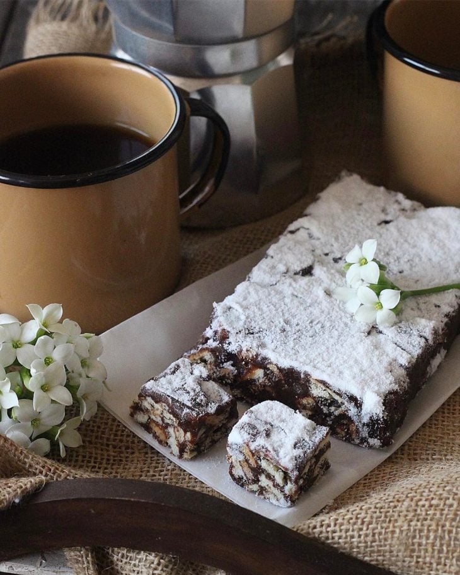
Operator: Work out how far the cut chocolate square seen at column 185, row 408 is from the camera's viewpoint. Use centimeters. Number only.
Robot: 43.6
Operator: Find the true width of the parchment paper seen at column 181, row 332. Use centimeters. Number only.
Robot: 12.9
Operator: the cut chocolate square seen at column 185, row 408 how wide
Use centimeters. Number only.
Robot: 3.8
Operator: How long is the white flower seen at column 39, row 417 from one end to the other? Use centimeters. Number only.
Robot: 2.5
